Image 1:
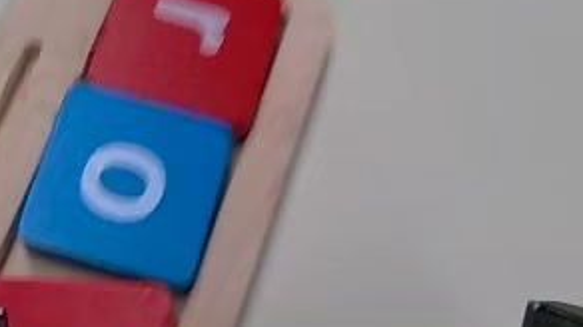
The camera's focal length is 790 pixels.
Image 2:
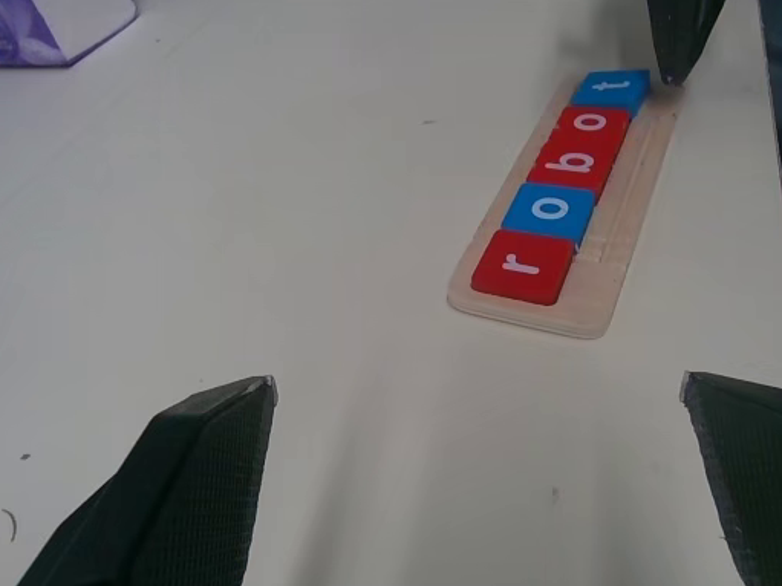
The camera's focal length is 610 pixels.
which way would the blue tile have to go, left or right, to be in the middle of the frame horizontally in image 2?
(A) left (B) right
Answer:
(A)
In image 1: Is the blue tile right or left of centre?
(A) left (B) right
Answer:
(A)
